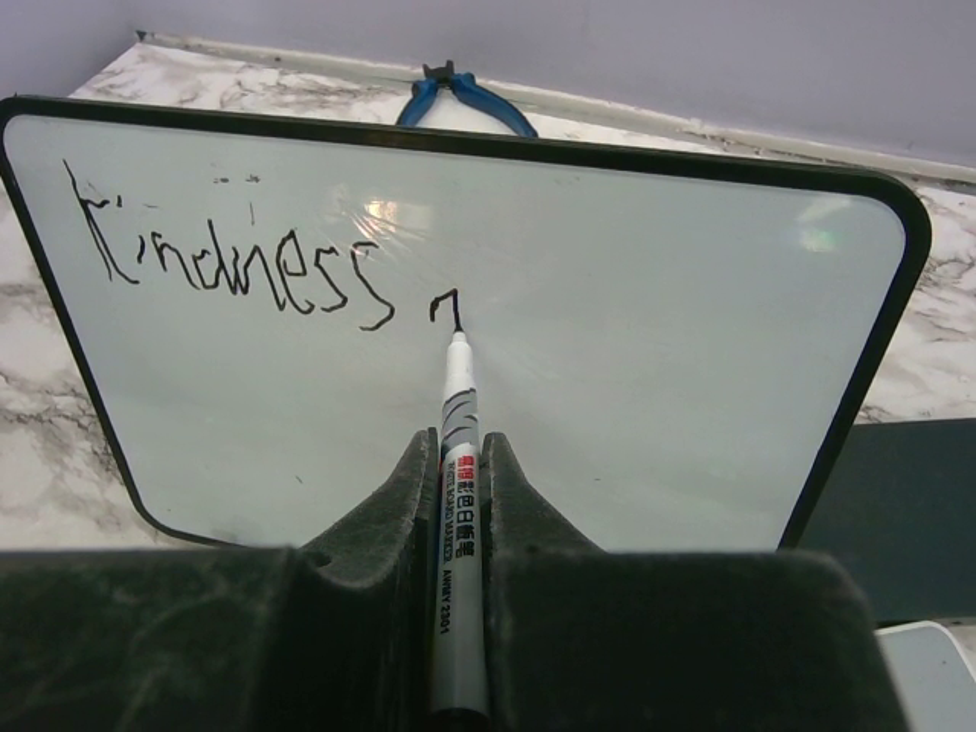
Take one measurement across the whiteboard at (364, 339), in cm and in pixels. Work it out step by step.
Physical size ≈ 29.5 cm
Opposite edges: (60, 314), (868, 381)
Size in pixels = sqrt((868 - 60)^2 + (381 - 314)^2) = 811 px
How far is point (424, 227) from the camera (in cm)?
18.4
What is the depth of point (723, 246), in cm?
16.5
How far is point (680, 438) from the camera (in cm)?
20.2
